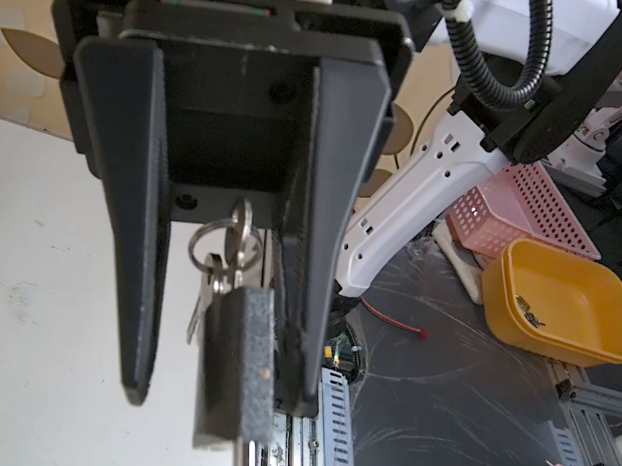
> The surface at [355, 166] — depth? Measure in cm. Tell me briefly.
11.5 centimeters, roughly.
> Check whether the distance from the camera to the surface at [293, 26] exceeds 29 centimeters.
nope
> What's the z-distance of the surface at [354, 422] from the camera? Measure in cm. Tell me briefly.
56.1 centimeters.
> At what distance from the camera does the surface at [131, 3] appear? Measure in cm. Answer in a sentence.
The depth is 12.3 centimeters.
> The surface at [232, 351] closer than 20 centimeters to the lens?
yep
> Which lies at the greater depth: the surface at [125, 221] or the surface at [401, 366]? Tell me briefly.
The surface at [401, 366], I'd say.
